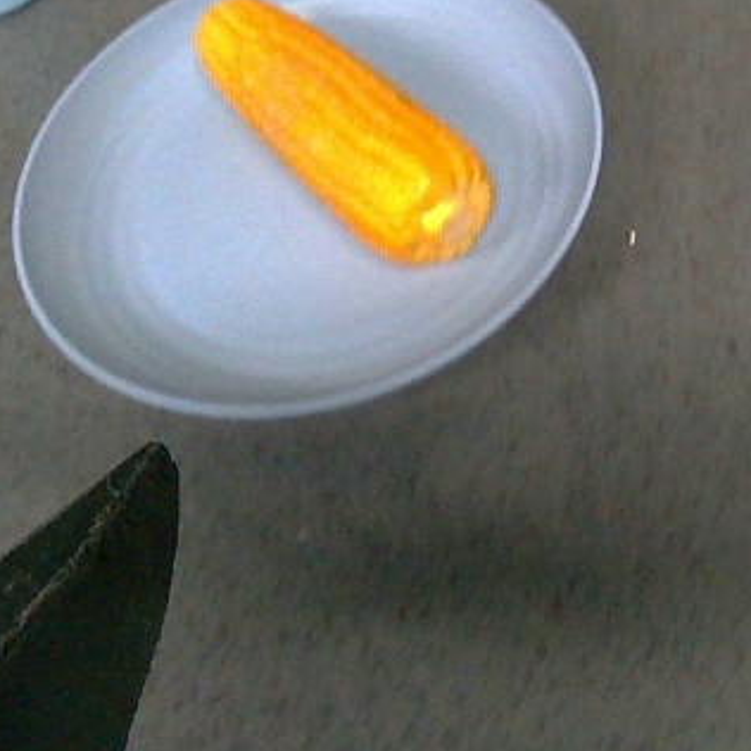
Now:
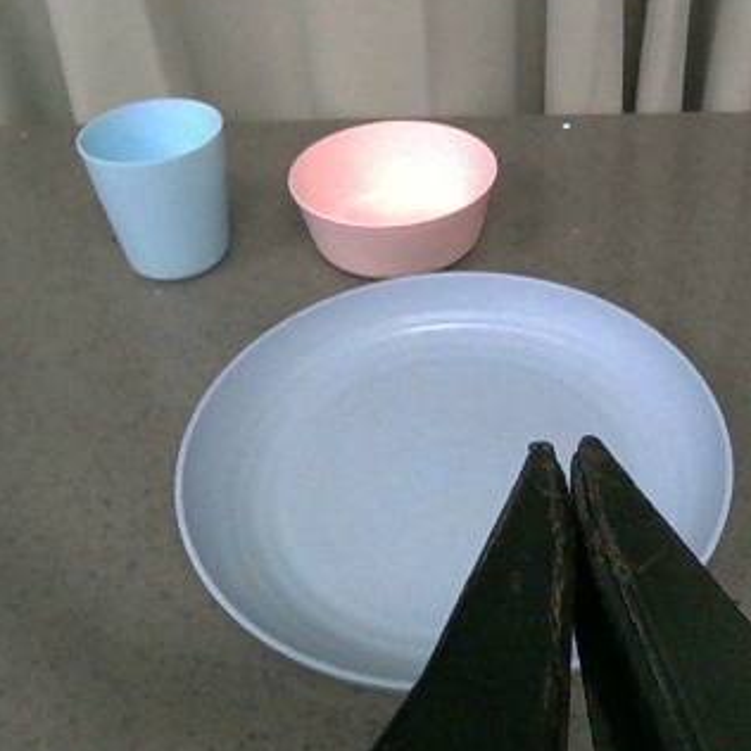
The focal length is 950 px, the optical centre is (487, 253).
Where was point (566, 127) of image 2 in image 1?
out of view
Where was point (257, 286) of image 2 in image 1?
[92, 6]
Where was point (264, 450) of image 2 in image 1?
[115, 189]
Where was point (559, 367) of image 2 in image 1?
[423, 44]
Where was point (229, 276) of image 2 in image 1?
[59, 1]
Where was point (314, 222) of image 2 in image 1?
out of view
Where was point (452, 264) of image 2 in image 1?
out of view
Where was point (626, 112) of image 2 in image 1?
out of view
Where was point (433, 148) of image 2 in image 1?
out of view
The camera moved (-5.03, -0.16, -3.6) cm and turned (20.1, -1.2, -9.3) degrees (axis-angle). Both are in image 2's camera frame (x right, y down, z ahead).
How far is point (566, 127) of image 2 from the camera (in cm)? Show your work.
In image 1: out of view, so can't triangulate
Depth ≈ 69.9 cm
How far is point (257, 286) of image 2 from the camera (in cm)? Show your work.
In image 1: (92, 6)
Lens distortion: small
Without the rotation = (92, 6) rotated by (-20.1, 1.2, 9.3) degrees = (146, 288)
Disparity in x = 146 − 257 = -111 px
Pixels from centre = 146 − 487 = -341 px
Depth = (focal length × move right − pixels from centre × move ahead) ÷ disparity = (950 × (-5.03) − (-341) × (-3.6)) ÷ (-111) = (-4778.5 − 1227.6) ÷ (-111) = -6006.1 ÷ (-111) = 54.1 cm
